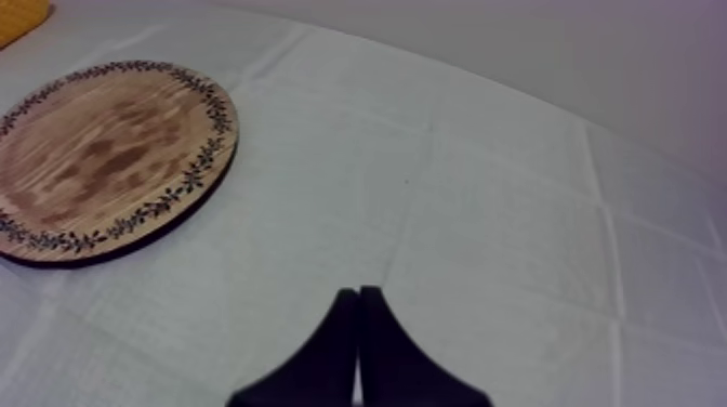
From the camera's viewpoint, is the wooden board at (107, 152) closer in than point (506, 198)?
Yep.
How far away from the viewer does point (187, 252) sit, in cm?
29.3 centimeters.
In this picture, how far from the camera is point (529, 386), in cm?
27.7 centimeters.
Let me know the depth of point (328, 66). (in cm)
52.3 centimeters.
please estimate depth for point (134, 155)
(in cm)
33.8 centimeters.
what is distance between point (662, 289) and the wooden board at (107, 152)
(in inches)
23.0 inches.
